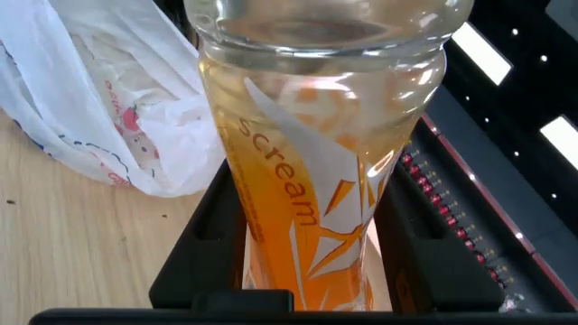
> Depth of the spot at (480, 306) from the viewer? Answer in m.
The spot at (480, 306) sits about 0.063 meters away.
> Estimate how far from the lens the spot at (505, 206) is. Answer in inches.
Roughly 74.7 inches.
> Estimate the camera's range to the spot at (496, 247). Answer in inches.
70.3 inches.
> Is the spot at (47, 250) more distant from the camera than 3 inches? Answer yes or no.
yes
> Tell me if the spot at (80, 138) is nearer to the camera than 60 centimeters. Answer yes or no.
yes
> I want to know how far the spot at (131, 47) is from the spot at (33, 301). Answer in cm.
That's roughly 35.6 centimeters.
